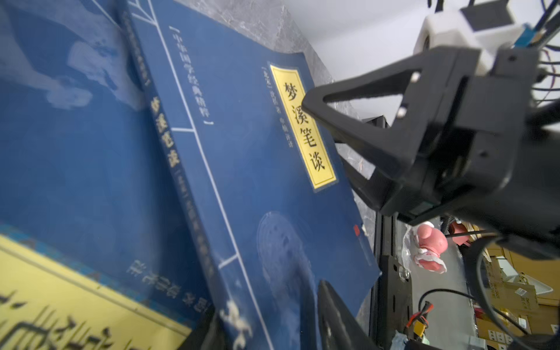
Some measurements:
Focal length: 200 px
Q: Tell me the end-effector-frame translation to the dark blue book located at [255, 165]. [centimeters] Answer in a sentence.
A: The hand-frame displacement from the fingertips to the dark blue book located at [255, 165] is 1.0 cm left, 4.7 cm up and 3.3 cm forward.
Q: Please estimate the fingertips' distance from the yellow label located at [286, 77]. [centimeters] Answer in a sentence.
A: The distance from the fingertips to the yellow label located at [286, 77] is 13.7 cm.
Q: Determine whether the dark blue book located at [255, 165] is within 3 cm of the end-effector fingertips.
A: no
